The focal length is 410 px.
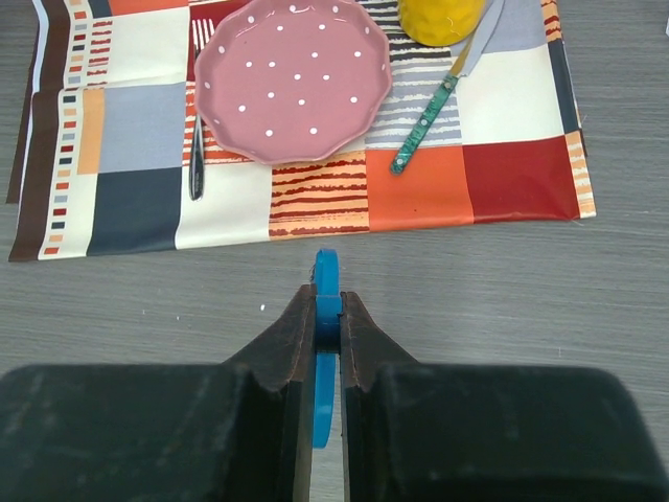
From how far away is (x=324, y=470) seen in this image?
335mm

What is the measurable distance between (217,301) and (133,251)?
0.100 metres

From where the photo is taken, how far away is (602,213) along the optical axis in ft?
1.175

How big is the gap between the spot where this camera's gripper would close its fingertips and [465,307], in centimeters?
23.5

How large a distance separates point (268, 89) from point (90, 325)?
0.285 metres

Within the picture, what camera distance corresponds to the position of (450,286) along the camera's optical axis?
1.174 ft

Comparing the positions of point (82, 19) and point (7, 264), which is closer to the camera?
point (7, 264)

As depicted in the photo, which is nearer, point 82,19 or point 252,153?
point 252,153

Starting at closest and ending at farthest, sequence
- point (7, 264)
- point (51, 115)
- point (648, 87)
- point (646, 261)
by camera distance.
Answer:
point (646, 261) → point (648, 87) → point (7, 264) → point (51, 115)

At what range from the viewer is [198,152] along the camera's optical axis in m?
0.407

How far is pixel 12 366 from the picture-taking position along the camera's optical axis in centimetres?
38.1

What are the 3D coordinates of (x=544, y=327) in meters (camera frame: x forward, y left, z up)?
(0.343, -0.175, -0.065)

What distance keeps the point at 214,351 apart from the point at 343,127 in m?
0.239

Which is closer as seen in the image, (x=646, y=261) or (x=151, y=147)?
(x=646, y=261)

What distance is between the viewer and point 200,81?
0.406 metres

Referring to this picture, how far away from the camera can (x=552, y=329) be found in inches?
13.44

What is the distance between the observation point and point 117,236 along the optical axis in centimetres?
39.8

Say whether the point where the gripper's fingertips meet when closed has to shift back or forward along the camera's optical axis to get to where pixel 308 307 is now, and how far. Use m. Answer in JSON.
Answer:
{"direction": "back", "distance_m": 0.027}

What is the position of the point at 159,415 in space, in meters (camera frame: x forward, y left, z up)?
(0.032, 0.014, -0.013)

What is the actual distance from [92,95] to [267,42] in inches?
7.78

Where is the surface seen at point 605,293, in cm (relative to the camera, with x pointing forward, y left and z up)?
(34.4, -22.9, -3.6)

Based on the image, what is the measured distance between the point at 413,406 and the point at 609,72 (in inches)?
18.60

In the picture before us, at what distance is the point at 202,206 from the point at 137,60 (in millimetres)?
192

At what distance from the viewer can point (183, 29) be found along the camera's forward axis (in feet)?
1.450

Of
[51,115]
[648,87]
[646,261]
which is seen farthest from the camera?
[51,115]

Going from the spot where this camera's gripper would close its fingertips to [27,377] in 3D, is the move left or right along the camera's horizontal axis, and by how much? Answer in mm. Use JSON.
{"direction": "left", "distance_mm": 23}

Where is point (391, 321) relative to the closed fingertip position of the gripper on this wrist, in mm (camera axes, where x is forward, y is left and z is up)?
(207, -51, -44)
